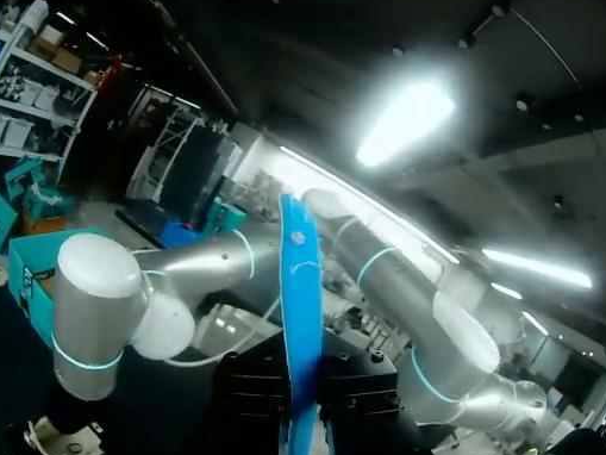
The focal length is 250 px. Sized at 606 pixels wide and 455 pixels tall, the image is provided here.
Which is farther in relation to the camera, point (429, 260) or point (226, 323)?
point (429, 260)

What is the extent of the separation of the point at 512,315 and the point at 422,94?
226.68 inches

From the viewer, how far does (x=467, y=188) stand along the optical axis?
3.363m

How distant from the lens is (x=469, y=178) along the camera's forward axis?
3.074 metres

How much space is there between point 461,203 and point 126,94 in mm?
5912

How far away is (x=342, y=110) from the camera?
387.0 cm

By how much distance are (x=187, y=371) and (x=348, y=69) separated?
324.2 cm

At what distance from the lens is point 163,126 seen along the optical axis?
3800 mm

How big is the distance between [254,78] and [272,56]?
3.640 ft

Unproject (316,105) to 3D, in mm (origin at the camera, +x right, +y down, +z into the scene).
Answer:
(232, -2211, 4181)

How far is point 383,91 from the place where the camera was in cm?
265.1

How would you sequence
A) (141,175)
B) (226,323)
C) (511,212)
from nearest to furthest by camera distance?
1. (226,323)
2. (511,212)
3. (141,175)

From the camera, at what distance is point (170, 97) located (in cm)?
387.0

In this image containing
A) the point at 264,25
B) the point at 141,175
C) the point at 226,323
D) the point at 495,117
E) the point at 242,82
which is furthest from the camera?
the point at 242,82

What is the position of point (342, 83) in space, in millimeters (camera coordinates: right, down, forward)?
(557, -2072, 3179)

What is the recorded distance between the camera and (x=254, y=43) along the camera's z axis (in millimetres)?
3029

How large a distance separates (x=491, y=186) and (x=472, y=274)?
3500mm

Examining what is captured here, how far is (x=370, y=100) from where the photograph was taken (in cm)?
318.1

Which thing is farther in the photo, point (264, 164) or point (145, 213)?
point (264, 164)

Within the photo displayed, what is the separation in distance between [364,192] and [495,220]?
9.903ft

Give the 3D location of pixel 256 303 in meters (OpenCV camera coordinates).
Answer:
(-0.260, 0.421, 1.348)

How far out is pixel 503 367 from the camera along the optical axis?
219.1cm

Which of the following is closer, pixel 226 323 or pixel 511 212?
pixel 226 323
